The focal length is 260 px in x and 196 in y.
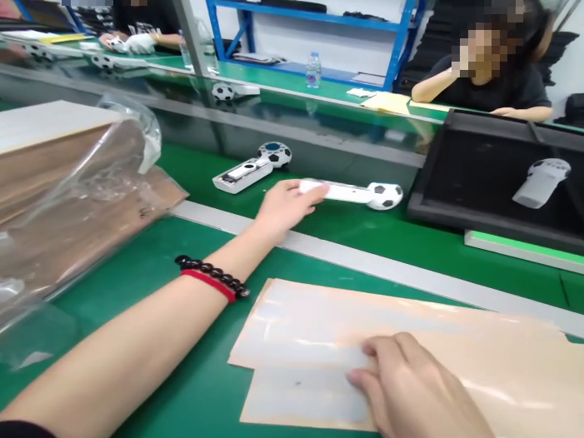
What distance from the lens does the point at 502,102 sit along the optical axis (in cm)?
91.6

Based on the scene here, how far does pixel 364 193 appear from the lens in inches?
14.99

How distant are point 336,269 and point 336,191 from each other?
0.462ft

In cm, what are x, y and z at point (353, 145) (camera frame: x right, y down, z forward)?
(16.4, -25.7, 66.3)

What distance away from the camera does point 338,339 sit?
257 millimetres

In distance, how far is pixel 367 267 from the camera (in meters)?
0.329

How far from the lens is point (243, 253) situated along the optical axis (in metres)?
0.296

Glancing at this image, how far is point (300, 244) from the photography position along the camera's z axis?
36.0 centimetres

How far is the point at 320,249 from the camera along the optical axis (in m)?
0.354

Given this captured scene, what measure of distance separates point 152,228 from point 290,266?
225 mm

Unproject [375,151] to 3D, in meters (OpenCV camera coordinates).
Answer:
(0.223, -0.236, 0.653)

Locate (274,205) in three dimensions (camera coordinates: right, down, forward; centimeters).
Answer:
(-1.9, -2.3, 33.7)

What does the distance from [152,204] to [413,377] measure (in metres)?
0.397

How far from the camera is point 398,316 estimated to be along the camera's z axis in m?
0.267

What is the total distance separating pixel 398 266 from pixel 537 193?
1.004 feet

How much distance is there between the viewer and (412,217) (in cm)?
37.9
